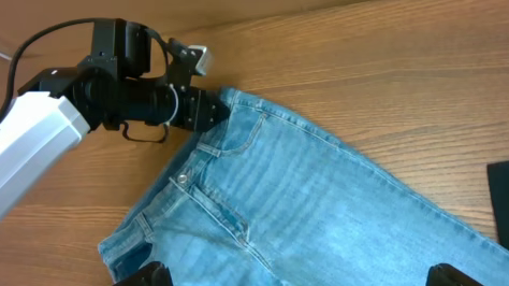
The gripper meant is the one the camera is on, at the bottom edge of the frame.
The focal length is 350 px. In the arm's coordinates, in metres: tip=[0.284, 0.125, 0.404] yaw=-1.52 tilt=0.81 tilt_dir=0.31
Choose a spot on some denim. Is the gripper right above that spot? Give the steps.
Denim: at (299, 242)
Going straight down, the gripper lands at: (378, 278)
Offset right in the image ~ -0.113 m
Offset up in the image ~ 0.051 m
Image right, in the arm's axes = (cos(yaw), sin(yaw)) = (cos(-1.52), sin(-1.52)) = (0.051, -0.999)
Image up, in the arm's axes = (-sin(yaw), cos(yaw)) = (0.999, 0.051)
Move = offset right * image right + offset up * image up = -0.113 * (0.051, -0.999) + 0.051 * (0.999, 0.051) = (0.045, 0.115) m
New position = tip + move = (0.284, 0.125) + (0.045, 0.115) = (0.329, 0.240) m
Length of the move = sqrt(0.045**2 + 0.115**2) = 0.123 m
Lined up (within 0.02 m)? 0.123 >= 0.02, so no
